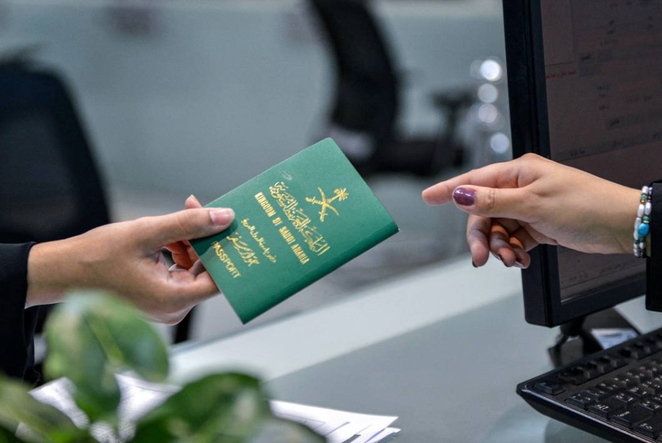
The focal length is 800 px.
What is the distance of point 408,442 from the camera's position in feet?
2.11

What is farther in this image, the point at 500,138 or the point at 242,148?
the point at 242,148

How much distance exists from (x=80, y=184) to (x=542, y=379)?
2.77ft

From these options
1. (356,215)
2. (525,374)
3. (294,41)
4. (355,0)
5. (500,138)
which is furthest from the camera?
(294,41)

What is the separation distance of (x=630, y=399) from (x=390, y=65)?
2423 mm

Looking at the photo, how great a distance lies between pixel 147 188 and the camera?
462 cm

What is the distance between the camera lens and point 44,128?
4.07 ft

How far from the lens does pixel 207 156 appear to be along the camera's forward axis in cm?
432

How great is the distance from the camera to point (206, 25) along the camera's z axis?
13.6 ft

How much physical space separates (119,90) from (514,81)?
163 inches

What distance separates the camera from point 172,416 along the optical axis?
322mm

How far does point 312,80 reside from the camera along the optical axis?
3906 mm

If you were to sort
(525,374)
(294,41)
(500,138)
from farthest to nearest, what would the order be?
1. (294,41)
2. (500,138)
3. (525,374)

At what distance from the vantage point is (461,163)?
2.85 metres

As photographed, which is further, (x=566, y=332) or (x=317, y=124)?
(x=317, y=124)

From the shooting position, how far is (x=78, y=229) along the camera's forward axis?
1.27 meters

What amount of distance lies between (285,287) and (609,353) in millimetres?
314

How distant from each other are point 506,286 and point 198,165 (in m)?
3.43

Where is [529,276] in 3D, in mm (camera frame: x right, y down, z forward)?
(173, 48, 702)

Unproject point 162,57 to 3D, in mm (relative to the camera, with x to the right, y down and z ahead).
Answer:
(-908, -883, 4324)

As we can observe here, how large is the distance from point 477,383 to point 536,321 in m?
0.10

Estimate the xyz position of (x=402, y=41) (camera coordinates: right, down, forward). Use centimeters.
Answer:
(32, -82, 365)

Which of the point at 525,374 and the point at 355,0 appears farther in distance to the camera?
the point at 355,0
